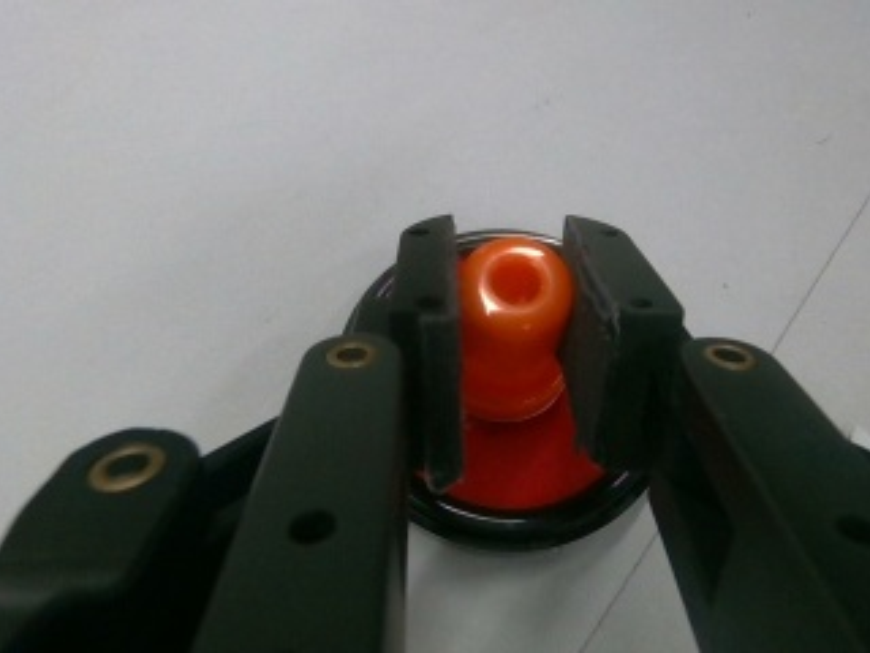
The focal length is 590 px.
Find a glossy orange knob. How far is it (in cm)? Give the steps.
Location: (512, 273)
Edges: (515, 238), (515, 420)
Apparent size = 420 - 238 = 182 px
Physical size ≈ 3.2 cm
Depth = focal length * physical size / apparent size = 590 * 3.2 / 182 = 10.4 cm
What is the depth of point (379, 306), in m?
0.111
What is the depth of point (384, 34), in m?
0.180
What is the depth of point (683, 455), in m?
0.077
